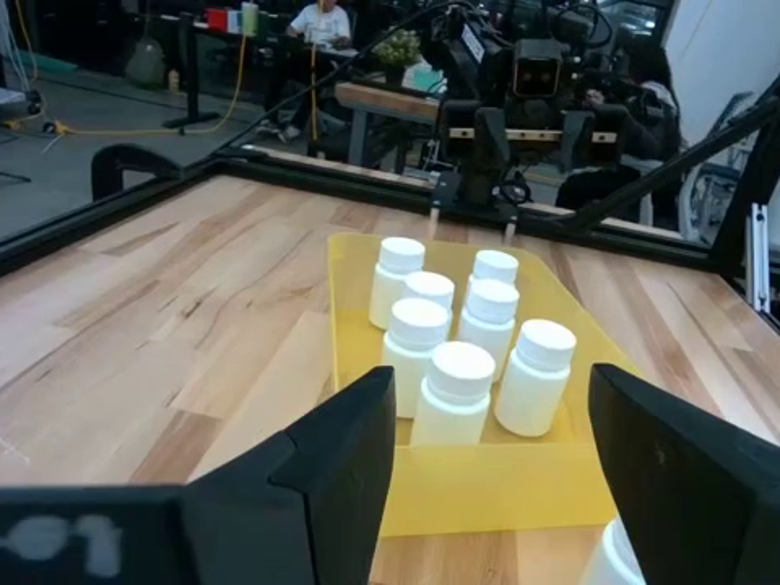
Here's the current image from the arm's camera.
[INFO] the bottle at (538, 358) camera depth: 12.8 inches.
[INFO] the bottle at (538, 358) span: 3.0 inches.
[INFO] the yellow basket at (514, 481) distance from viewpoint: 10.1 inches.
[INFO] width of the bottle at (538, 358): 1.5 inches.
